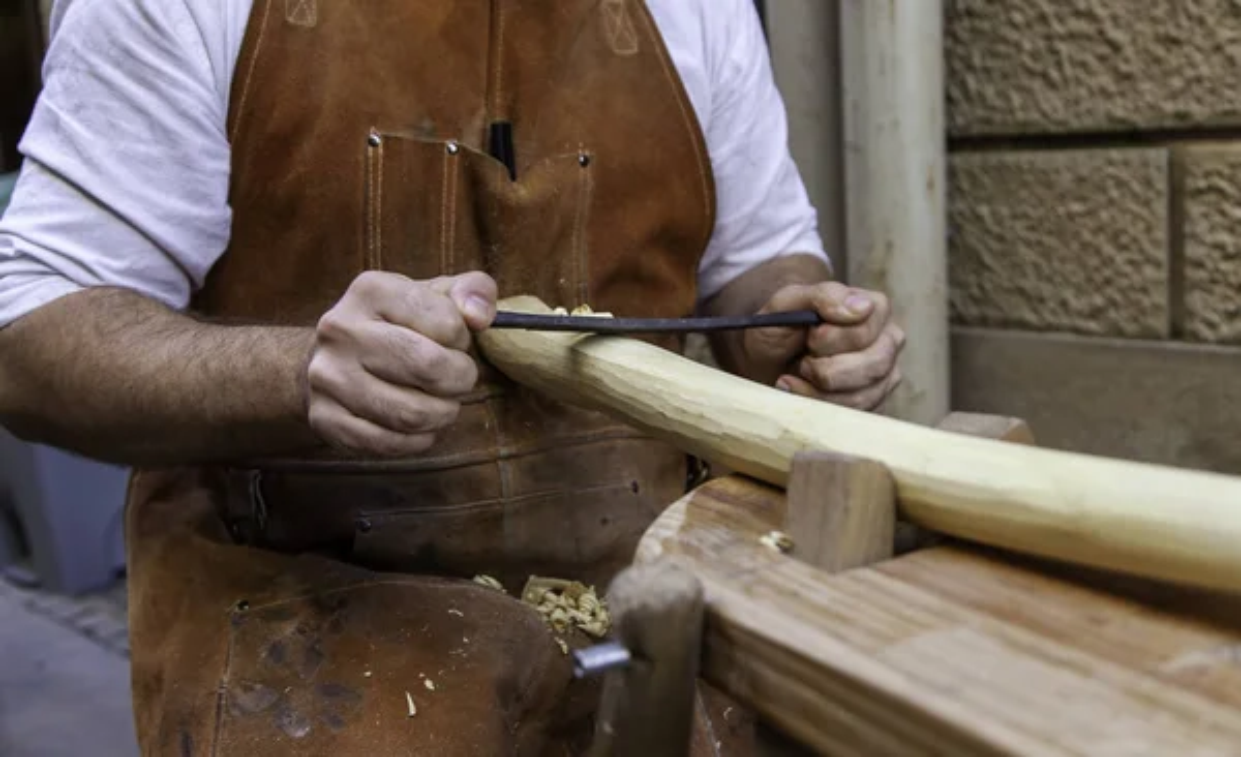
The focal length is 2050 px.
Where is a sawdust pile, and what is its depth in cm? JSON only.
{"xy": [561, 604], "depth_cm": 138.1}
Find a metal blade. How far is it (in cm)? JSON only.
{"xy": [650, 323], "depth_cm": 118.7}
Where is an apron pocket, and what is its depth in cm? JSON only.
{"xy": [516, 536], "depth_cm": 140.1}
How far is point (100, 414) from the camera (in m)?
1.281
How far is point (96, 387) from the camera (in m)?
1.274
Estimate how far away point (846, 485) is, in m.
0.995
